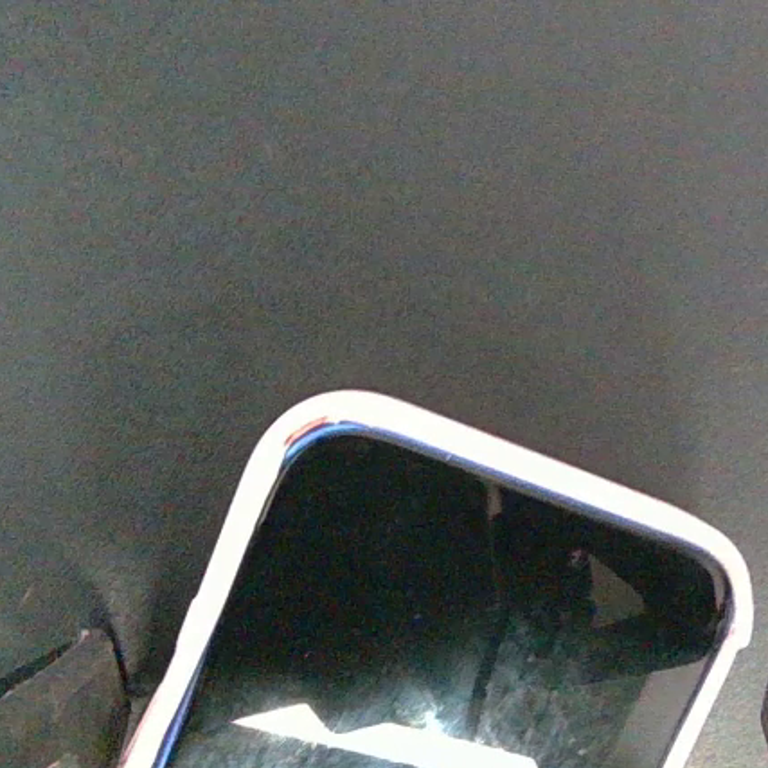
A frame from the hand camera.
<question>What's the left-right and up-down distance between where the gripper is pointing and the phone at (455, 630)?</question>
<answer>0.002 m to the right, 0.004 m up</answer>
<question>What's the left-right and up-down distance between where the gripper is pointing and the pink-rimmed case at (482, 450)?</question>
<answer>0.005 m to the right, 0.028 m up</answer>
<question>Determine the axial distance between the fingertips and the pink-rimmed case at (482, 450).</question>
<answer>approx. 0.013 m</answer>
